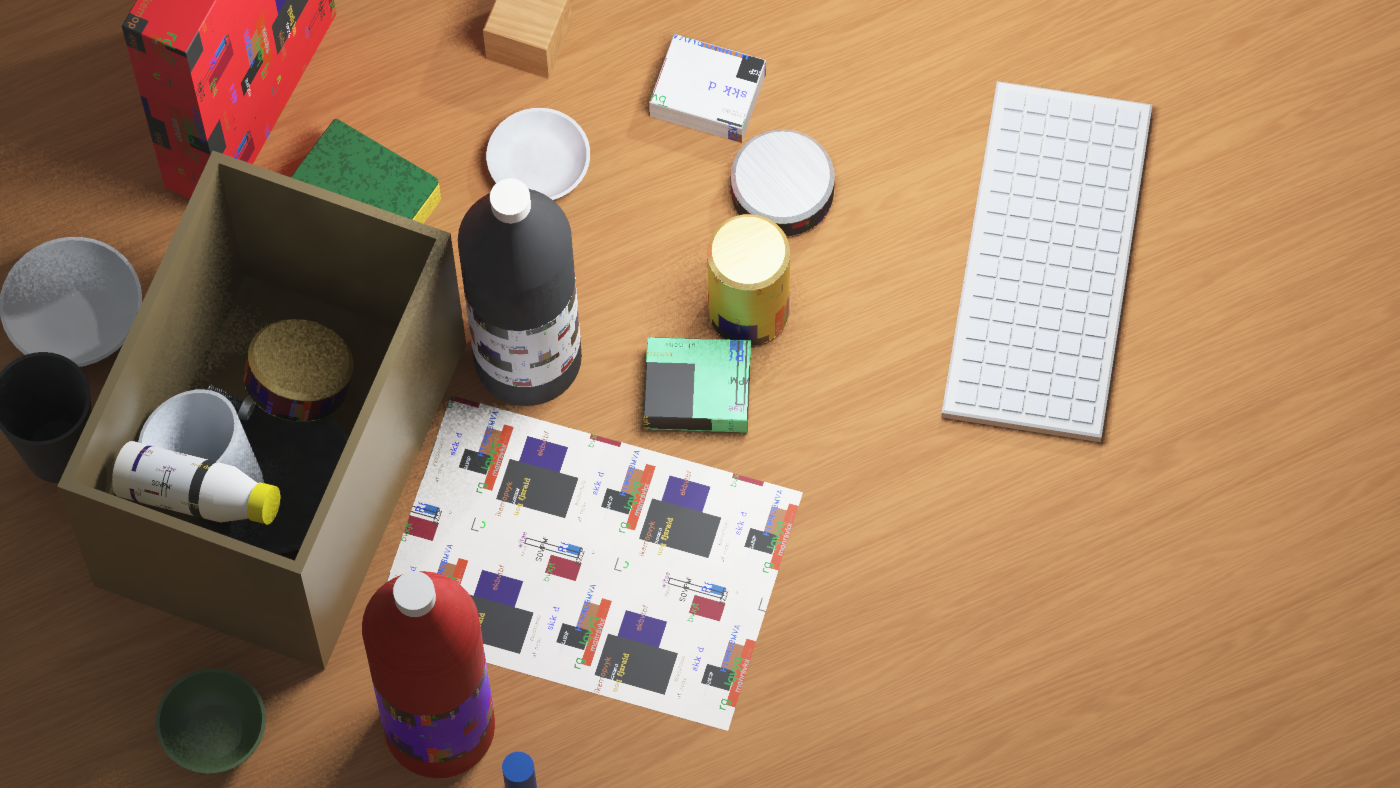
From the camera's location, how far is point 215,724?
384.2cm

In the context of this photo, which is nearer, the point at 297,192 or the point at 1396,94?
the point at 297,192

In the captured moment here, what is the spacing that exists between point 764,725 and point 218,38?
68.8 centimetres

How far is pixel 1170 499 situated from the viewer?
391.0 centimetres

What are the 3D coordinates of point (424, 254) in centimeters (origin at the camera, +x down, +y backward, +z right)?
(-10.9, -380.1, -21.5)

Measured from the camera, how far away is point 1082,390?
3.928 meters

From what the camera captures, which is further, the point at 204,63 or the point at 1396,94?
the point at 1396,94

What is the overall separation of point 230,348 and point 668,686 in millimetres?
461

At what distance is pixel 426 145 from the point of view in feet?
13.241

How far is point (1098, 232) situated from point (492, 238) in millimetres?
559

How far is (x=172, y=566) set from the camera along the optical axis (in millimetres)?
3764

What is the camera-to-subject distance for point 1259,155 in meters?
4.024

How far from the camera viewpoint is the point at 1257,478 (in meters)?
3.916

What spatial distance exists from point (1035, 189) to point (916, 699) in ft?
1.472

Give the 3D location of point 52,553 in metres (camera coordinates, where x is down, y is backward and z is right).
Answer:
(0.128, -3.902, -0.519)

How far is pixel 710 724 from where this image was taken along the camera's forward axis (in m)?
3.842

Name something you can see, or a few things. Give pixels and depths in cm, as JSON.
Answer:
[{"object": "bottle", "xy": [191, 485], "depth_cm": 372.9}, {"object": "bowl", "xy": [539, 151], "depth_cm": 402.8}]
